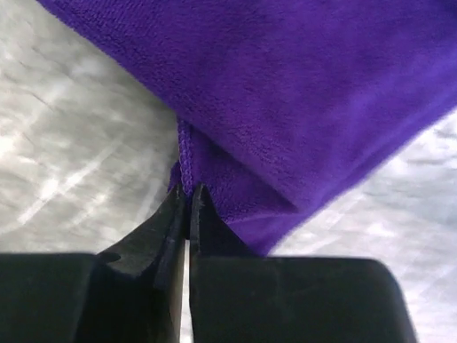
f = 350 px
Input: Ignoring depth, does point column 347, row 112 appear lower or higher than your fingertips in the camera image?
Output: higher
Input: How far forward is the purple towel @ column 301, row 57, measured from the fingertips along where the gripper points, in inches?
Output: ~1.5 inches
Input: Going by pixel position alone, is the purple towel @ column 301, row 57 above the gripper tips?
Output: yes
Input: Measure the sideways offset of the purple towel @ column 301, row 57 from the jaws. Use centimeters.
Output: 4.5 centimeters right
